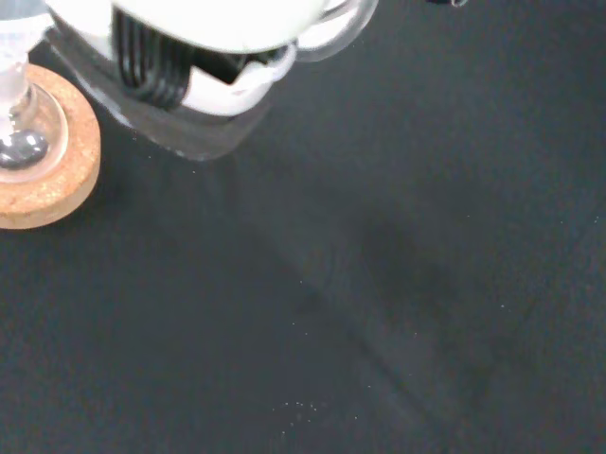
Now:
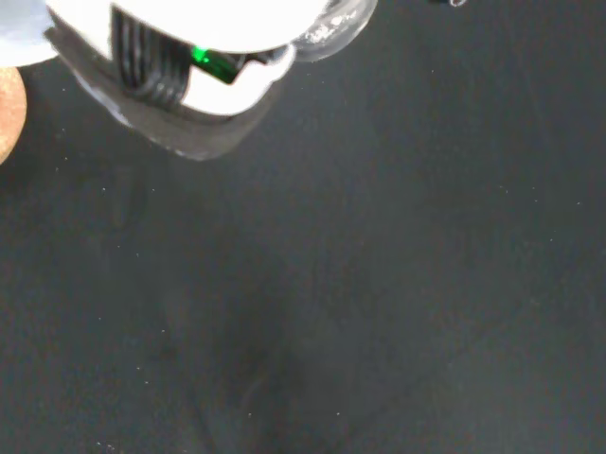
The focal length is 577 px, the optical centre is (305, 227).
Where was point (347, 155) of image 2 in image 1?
[404, 55]
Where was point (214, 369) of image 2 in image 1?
[363, 302]
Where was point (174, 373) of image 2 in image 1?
[328, 317]
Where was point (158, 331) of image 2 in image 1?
[297, 283]
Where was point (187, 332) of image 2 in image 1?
[324, 275]
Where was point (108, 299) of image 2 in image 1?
[239, 269]
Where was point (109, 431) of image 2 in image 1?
[291, 389]
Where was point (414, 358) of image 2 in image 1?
[557, 228]
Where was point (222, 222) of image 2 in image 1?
[312, 163]
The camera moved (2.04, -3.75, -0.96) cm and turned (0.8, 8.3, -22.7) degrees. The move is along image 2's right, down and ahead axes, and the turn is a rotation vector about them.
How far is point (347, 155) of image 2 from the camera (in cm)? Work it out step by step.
Same point in image 1: (404, 55)
Lens distortion: small
Without the rotation = (404, 55) rotated by (-0.8, -8.3, 22.7) degrees = (377, 101)
Shift in y = 101 - 155 = -54 px
Pixels from centre = 101 - 227 = -126 px
Depth = (focal length · move down - pixels from centre · move ahead) / shift = (577 · (-3.75) - (-126) · (-0.96)) / (-54) = (-2163.75 - 120.96) / (-54) = -2284.71 / (-54) = 42.3 cm
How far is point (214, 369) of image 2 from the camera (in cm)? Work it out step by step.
Same point in image 1: (363, 302)
Lens distortion: small
Without the rotation = (363, 302) rotated by (-0.8, -8.3, 22.7) degrees = (246, 310)
Shift in y = 310 - 369 = -59 px
Pixels from centre = 310 - 227 = 83 px
Depth = (focal length · move down - pixels from centre · move ahead) / shift = (577 · (-3.75) - 83 · (-0.96)) / (-59) = (-2163.75 - (-79.68)) / (-59) = -2084.07 / (-59) = 35.3 cm
